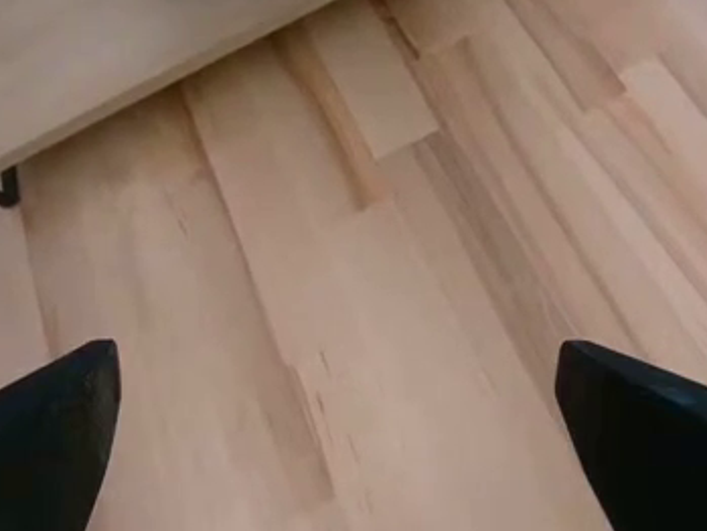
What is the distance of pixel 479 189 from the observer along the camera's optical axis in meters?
0.370

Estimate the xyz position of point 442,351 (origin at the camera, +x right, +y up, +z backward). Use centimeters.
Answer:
(4.4, -4.4, -34.4)

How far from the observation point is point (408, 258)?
1.199 feet

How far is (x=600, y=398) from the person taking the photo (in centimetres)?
9.9

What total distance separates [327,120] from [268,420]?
18.4 centimetres

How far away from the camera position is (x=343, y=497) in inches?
12.96

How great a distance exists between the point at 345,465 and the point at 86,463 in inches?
10.18

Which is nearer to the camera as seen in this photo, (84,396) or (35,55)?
(84,396)

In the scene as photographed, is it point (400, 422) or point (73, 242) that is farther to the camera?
point (73, 242)

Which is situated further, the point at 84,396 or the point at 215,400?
the point at 215,400

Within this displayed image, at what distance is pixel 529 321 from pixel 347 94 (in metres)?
0.177

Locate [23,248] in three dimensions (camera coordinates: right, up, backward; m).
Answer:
(-0.223, 0.012, -0.424)

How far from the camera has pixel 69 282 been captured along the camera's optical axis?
1.336 ft

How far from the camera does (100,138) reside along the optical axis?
1.451 feet

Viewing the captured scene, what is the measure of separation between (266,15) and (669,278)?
26.3 cm

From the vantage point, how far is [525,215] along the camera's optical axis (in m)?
0.360

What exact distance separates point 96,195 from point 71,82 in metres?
0.075

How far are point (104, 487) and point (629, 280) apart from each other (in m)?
0.297

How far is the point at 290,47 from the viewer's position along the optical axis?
0.433 metres

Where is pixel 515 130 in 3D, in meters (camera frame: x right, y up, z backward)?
(0.090, 0.076, -0.378)

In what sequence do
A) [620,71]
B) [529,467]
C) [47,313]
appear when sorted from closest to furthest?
[529,467], [620,71], [47,313]

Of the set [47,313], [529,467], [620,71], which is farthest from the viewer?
[47,313]

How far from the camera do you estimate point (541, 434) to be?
1.055 ft
